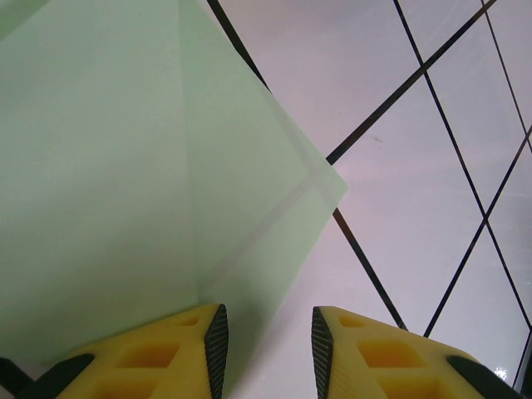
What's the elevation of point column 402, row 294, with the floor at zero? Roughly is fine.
about 0 cm
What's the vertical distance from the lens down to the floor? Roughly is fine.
about 9 cm
